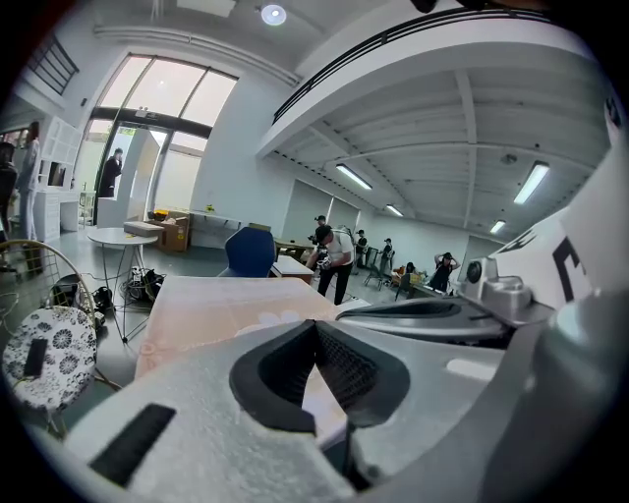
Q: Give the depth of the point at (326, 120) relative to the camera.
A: 186.6 cm.
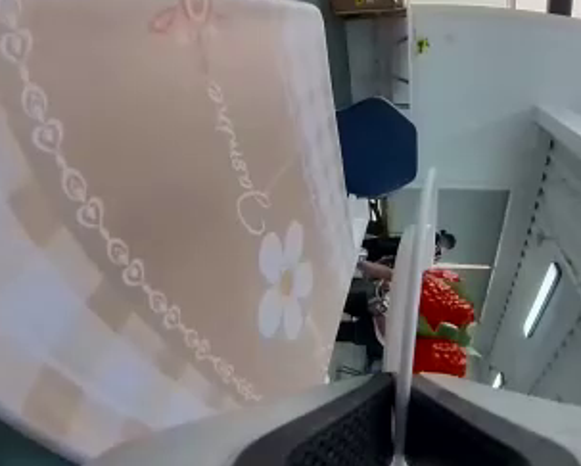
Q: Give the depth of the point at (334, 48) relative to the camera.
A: 266.4 cm.
